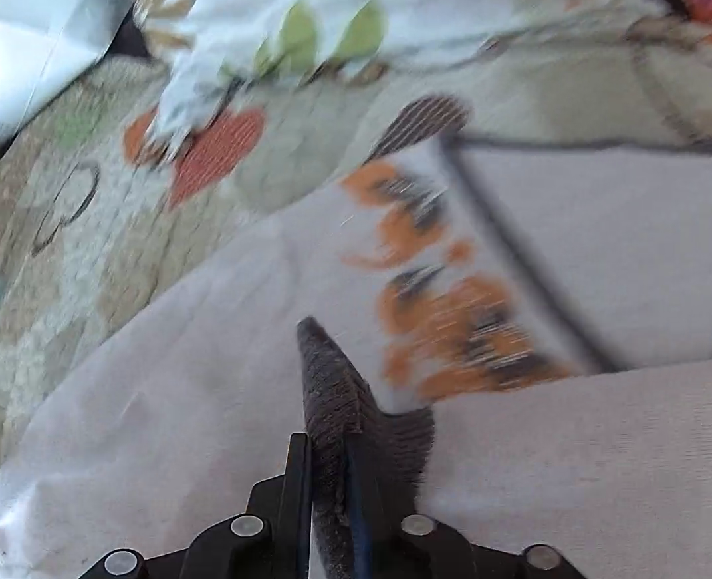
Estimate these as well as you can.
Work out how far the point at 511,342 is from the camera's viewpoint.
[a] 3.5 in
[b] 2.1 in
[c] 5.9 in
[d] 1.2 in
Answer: c
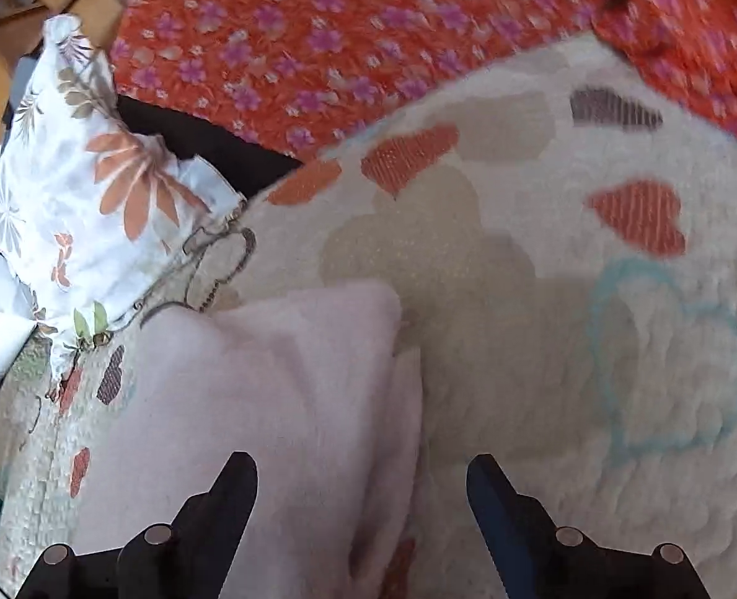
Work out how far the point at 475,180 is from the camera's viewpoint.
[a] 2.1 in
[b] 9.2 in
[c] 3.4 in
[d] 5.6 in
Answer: b
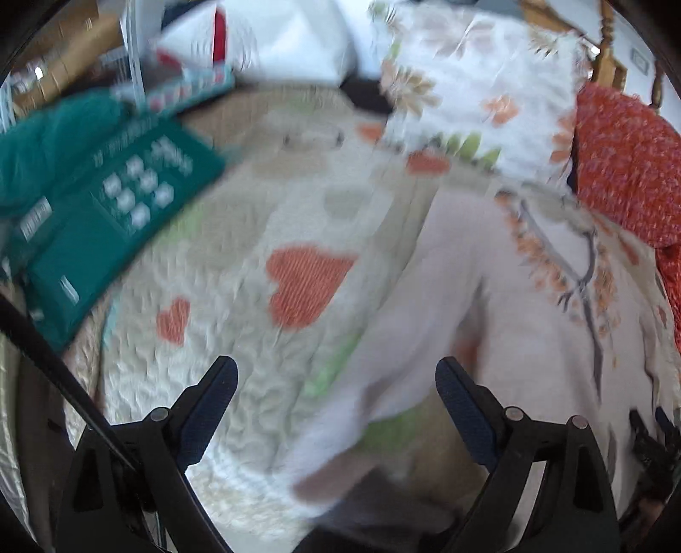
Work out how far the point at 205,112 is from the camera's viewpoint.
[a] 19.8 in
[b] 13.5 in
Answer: b
